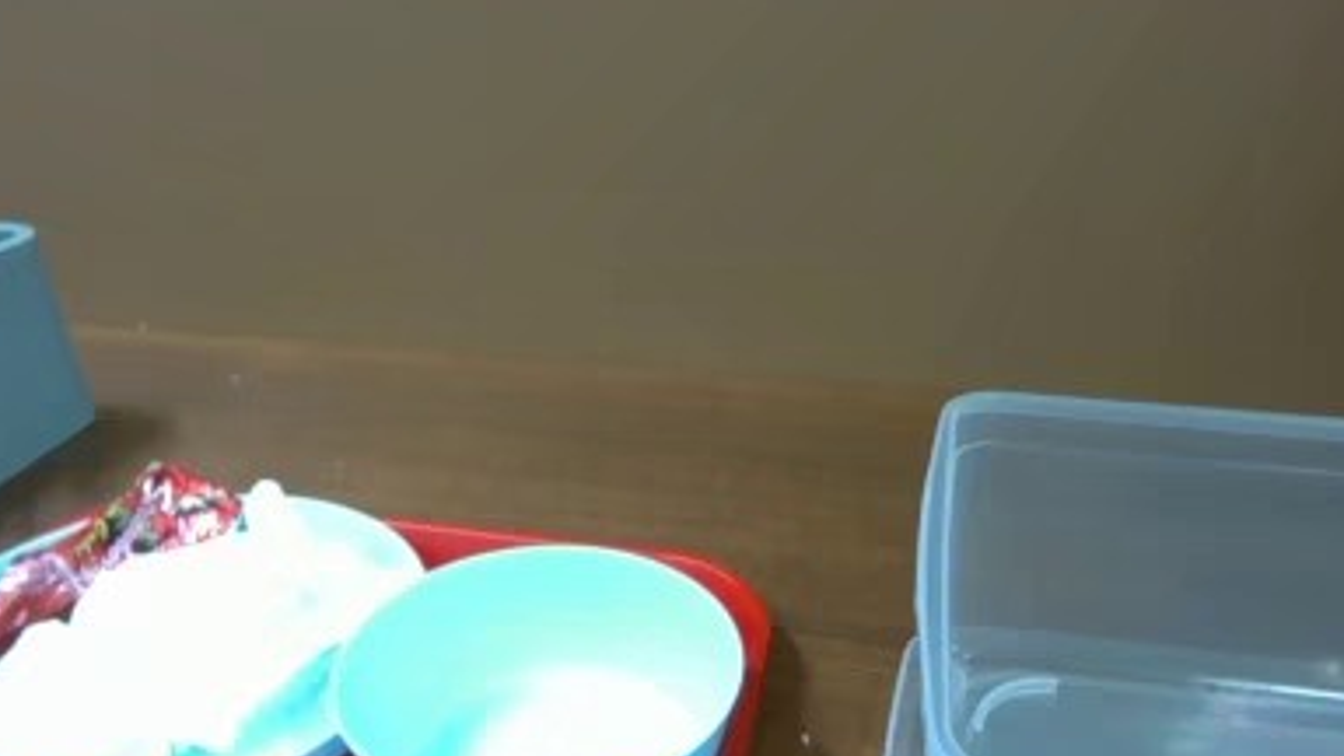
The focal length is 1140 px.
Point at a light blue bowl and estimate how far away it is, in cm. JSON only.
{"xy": [537, 691], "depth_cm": 38.4}
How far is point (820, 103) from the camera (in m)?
0.573
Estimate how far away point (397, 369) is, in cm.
64.8
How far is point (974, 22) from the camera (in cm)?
54.3
